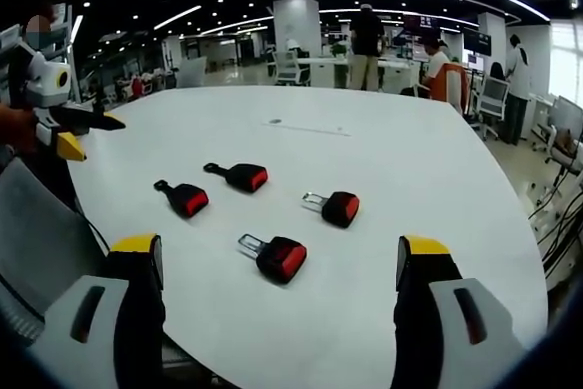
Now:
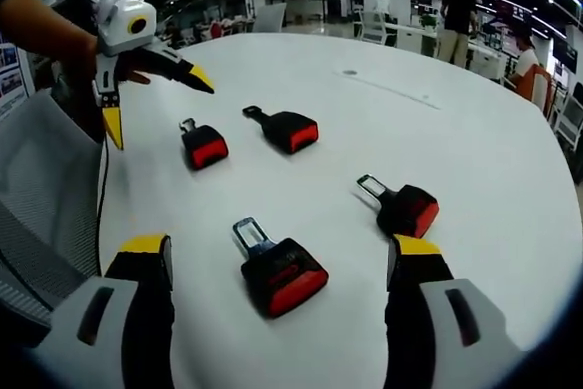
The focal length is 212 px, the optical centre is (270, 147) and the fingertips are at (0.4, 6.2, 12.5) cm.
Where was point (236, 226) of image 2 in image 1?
[240, 240]
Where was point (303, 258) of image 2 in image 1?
[290, 242]
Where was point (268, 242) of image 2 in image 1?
[264, 243]
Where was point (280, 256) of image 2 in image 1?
[276, 246]
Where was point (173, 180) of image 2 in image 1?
[173, 229]
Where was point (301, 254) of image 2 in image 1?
[288, 241]
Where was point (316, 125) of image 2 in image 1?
[265, 169]
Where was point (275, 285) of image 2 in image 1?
[281, 260]
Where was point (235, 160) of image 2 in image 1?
[214, 205]
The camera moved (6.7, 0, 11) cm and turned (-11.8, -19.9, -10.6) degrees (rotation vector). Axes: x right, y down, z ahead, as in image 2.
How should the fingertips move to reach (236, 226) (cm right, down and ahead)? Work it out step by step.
Match in image 1: (240, 240)
Lens distortion: too large to triangulate
Depth ≈ 19.0 cm
Right of the camera ≈ -3.2 cm
Down from the camera ≈ 7.5 cm
Offset = (right, down, depth) - fingertips = (-3.2, 7.5, 19.0) - (0.4, 6.2, 12.5) = (-3.6, 1.3, 6.5) cm
Is that point where the fingertips would close? no
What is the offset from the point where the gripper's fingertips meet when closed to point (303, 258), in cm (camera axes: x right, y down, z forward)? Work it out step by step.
Match in image 1: (290, 242)
Lens distortion: large, but it mostly cancels out here
With the camera's turn undone = (290, 242) rotated by (11.8, 19.9, 10.6) degrees = (351, 208)
Disparity in y = 208 - 258 = -50 px
Pixels from centre = 208 - 147 = 61 px
Depth = (focal length * move down - pixels from centre * move ahead) / disparity = (212 * 0 - 61 * 11) / (-50) = (0 - 671) / (-50) = -671 / (-50) = 13.4 cm
Right of the camera ≈ 2.4 cm
Down from the camera ≈ 7.8 cm
Offset = (right, down, depth) - fingertips = (2.4, 7.8, 13.4) - (0.4, 6.2, 12.5) = (2.0, 1.6, 0.9) cm
Is that point where the fingertips would close? maybe
